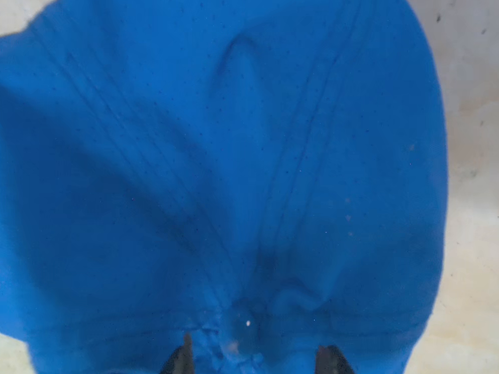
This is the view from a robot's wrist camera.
Should the TCP slide left or right to align with the blue cap?

left

Which direction along the image's vertical axis must the gripper shift to point at the blue cap?

up

What distance along the pointing axis separates the jaws from the blue cap? A rough figure will do.

28 mm

